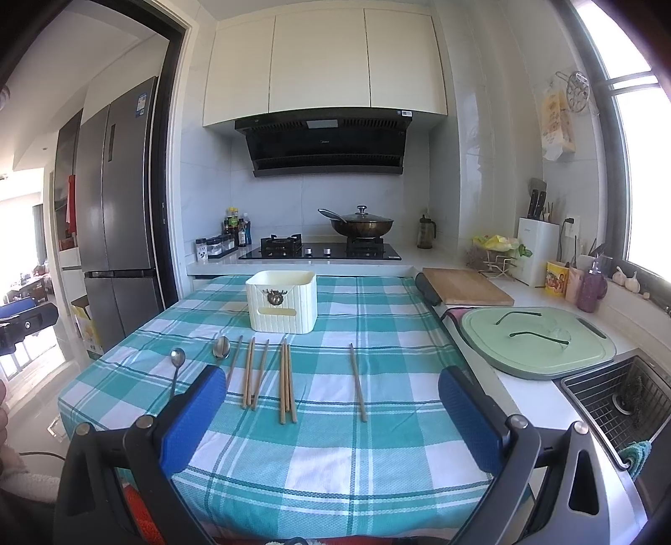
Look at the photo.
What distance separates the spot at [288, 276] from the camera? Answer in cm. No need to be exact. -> About 70 cm.
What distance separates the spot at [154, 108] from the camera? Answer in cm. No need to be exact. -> About 78 cm.
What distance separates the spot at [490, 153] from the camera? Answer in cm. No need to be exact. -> About 89 cm.
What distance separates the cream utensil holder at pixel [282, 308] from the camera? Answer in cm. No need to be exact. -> About 60 cm.
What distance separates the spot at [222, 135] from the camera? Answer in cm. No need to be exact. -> About 127 cm.
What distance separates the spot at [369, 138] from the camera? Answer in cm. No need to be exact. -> About 121 cm.
